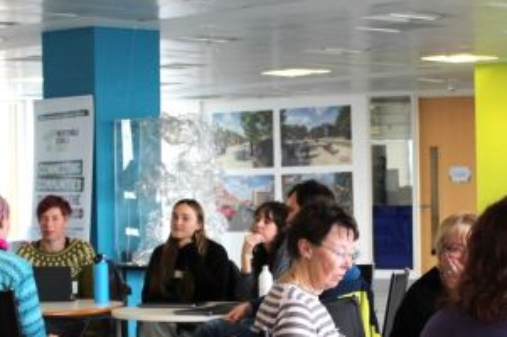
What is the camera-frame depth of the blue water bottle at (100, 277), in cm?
782.6
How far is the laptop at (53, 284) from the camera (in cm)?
793.0
